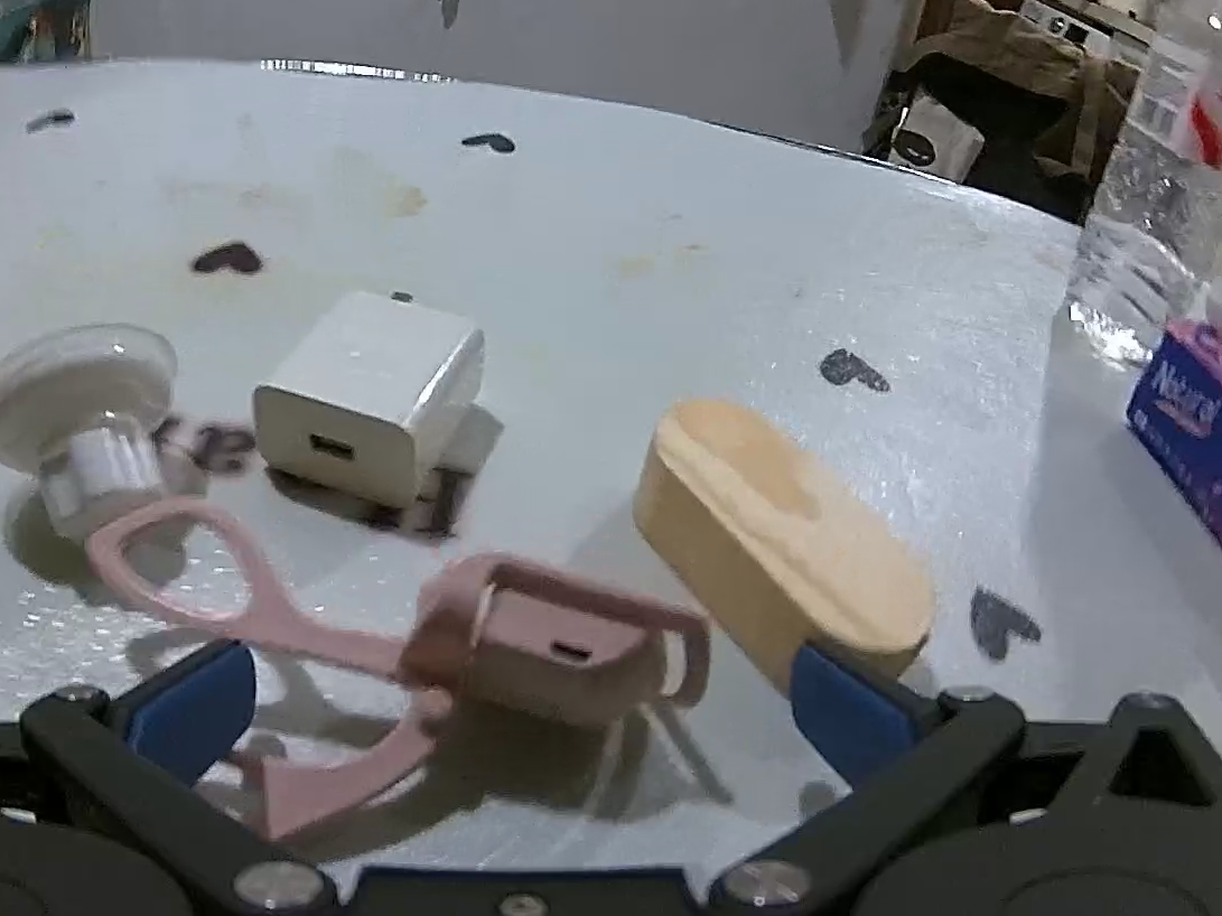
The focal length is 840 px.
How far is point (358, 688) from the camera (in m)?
0.167
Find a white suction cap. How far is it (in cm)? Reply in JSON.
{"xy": [89, 404], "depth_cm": 17.2}
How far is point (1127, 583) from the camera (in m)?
0.215
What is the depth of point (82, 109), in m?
0.416
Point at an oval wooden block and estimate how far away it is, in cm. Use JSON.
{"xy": [780, 549], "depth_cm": 17.9}
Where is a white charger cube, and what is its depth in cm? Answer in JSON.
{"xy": [371, 388], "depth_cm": 20.2}
